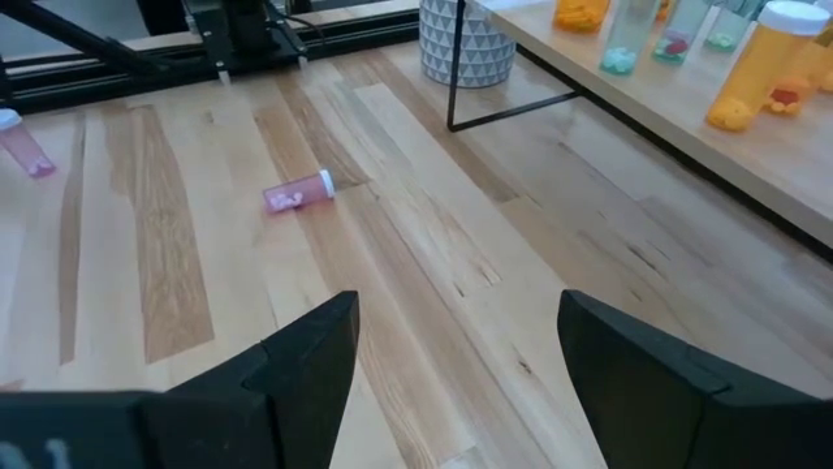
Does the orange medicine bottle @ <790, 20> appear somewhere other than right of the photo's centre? no
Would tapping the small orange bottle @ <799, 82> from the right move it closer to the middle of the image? yes
